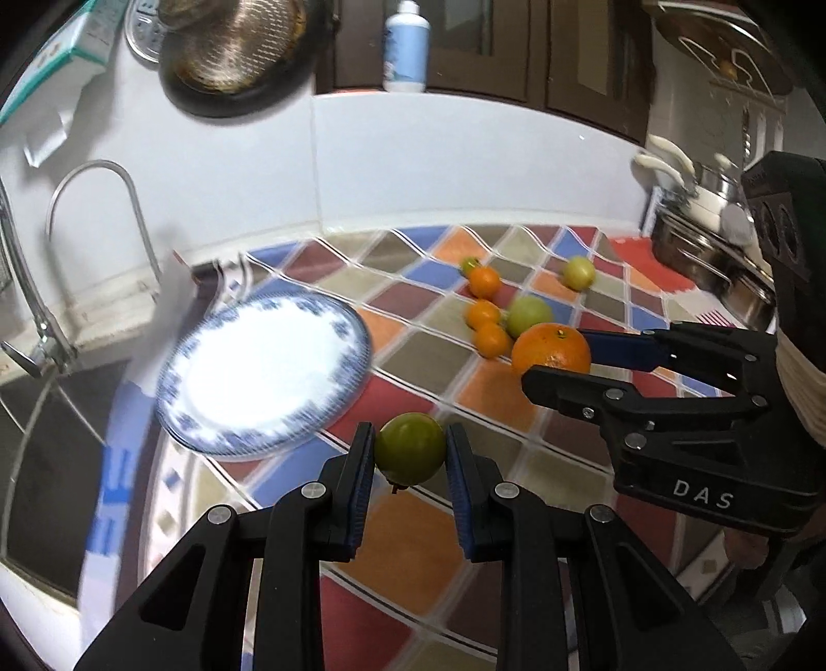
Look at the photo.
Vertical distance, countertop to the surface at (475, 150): 154 mm
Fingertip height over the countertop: 81 mm
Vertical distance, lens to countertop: 193 mm
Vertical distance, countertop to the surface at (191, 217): 104 mm
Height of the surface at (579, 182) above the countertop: 121 mm
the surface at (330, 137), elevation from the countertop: 176 mm
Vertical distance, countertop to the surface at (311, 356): 0 mm
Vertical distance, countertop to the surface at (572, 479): 0 mm
